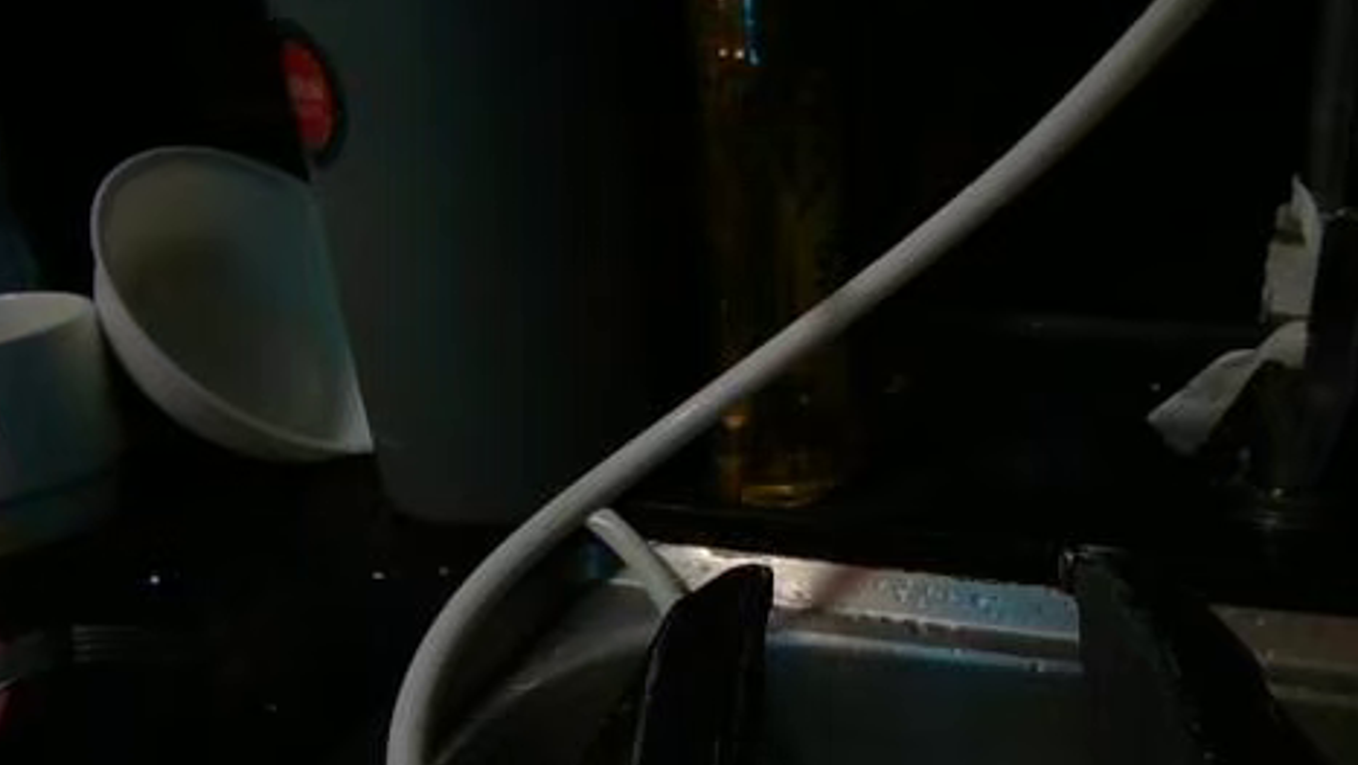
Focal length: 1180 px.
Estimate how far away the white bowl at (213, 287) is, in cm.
48.9
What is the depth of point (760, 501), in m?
0.455
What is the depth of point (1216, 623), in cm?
9.3
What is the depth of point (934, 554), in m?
0.432
